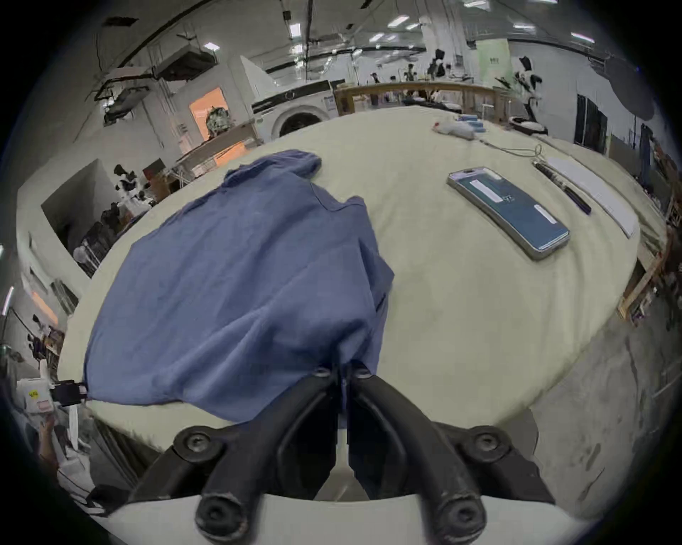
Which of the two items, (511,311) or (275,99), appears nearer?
(511,311)

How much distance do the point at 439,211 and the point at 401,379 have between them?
160 millimetres

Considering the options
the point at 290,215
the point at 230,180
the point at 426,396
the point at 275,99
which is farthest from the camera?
the point at 275,99

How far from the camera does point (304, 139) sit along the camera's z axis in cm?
58.6

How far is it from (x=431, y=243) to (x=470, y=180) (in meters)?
0.12

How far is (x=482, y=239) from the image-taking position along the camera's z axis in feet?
0.49

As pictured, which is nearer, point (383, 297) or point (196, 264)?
point (383, 297)

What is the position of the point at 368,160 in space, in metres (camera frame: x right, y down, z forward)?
(0.047, -0.189, 0.305)

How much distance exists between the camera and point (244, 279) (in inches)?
7.06

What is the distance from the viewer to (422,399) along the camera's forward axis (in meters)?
0.10

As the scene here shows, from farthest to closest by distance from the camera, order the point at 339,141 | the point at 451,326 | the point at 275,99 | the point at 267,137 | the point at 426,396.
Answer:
the point at 267,137 → the point at 275,99 → the point at 339,141 → the point at 451,326 → the point at 426,396

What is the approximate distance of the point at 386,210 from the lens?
20.3 cm

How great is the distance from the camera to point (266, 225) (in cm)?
21.4

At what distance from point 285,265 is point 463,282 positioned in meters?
0.15

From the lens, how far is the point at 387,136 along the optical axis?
39.7cm

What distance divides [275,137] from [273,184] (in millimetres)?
1322

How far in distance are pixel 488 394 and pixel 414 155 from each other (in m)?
0.34

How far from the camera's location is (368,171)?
276 millimetres

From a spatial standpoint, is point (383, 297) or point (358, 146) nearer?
point (383, 297)

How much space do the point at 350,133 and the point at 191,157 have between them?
1.52 metres

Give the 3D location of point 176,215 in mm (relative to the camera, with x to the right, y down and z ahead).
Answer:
(-431, -151, 400)

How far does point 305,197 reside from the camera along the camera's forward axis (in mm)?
232

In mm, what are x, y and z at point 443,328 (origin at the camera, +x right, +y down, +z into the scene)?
(66, 36, 117)
